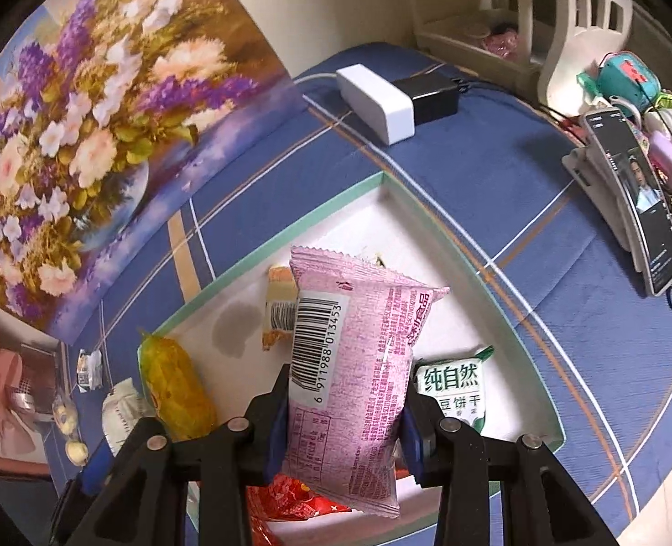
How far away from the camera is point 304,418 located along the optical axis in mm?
88

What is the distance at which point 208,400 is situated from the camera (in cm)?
18.9

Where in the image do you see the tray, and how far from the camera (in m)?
(465, 292), 0.177 m

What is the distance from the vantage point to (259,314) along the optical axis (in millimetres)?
228

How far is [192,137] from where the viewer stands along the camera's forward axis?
0.277 meters

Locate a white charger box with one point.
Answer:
(375, 99)

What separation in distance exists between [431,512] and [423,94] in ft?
1.123

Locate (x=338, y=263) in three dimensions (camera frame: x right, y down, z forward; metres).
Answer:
(0.001, -0.003, 0.097)

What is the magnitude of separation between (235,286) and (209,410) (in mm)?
109

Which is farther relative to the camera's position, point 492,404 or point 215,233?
point 215,233

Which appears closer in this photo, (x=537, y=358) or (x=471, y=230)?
(x=537, y=358)

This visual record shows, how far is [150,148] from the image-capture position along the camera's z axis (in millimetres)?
257

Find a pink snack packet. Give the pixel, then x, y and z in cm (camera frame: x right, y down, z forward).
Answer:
[354,368], at (0.6, 3.1, 8.7)

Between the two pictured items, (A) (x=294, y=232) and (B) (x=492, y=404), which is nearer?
(B) (x=492, y=404)

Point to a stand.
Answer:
(603, 198)

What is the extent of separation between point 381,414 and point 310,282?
5.3 centimetres

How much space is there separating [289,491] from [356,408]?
103 millimetres

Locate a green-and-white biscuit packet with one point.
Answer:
(454, 392)

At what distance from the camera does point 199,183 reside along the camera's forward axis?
322 millimetres

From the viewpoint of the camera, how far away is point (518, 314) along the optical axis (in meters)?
0.167

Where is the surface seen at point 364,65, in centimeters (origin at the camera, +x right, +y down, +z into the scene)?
(4.0, -30.6, 32.8)

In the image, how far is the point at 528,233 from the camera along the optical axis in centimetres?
18.3
